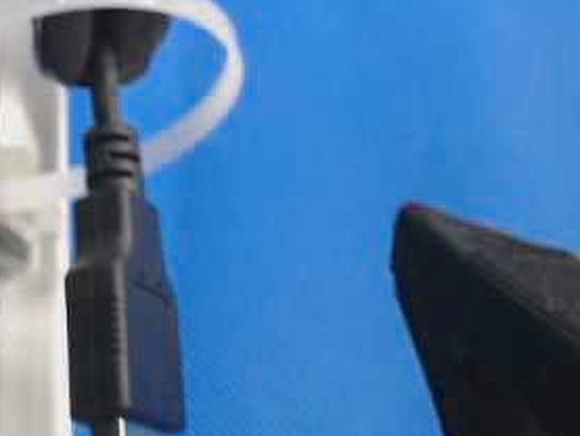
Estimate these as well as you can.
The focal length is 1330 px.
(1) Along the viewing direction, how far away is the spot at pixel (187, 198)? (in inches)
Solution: 9.0 inches
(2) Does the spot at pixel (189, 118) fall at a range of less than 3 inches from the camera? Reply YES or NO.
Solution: NO
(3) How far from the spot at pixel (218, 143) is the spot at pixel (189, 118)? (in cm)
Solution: 5.4 centimeters
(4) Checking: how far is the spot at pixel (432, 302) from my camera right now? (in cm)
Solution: 14.1 centimeters
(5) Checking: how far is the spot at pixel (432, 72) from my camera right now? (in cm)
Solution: 25.5 centimeters
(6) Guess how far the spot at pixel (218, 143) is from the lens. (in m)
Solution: 0.236 meters
